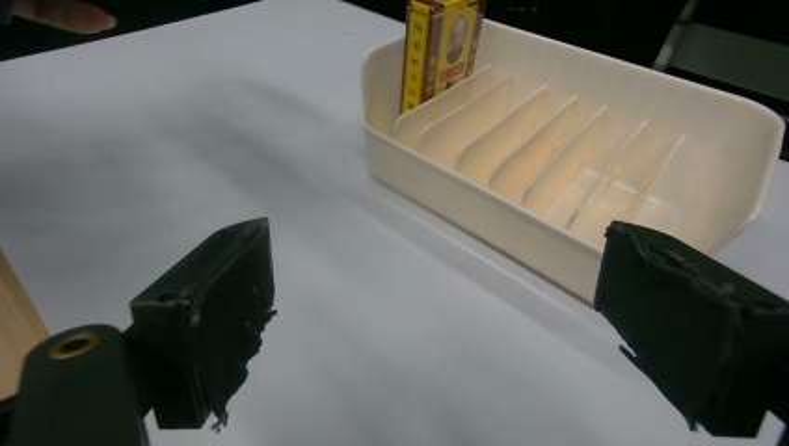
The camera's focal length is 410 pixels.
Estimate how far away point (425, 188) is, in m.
0.280
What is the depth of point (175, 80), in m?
0.423
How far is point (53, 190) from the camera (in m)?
0.299
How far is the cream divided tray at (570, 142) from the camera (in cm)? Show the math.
Real size ≈ 23.0 cm
Opposite edges: (365, 108), (744, 224)
Apparent size = sqrt((744 - 365)^2 + (224 - 108)^2) = 396 px
Distance from the camera = focal length * real size / apparent size = 410 * 23.0 / 396 = 23.8 cm
